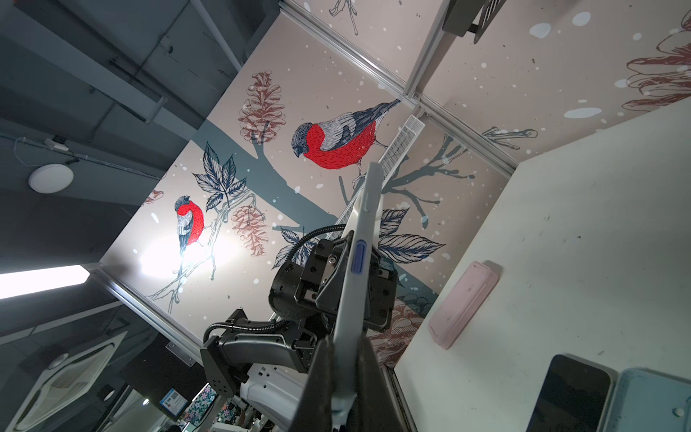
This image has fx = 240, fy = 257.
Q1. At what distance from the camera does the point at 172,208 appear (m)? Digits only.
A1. 0.815

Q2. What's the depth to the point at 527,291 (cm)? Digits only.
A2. 45.0

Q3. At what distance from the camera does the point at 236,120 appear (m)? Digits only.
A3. 0.840

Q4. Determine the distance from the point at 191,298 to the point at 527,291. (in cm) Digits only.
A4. 91.3

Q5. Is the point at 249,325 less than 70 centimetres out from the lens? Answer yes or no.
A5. yes

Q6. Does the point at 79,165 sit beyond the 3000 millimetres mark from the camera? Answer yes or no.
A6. no

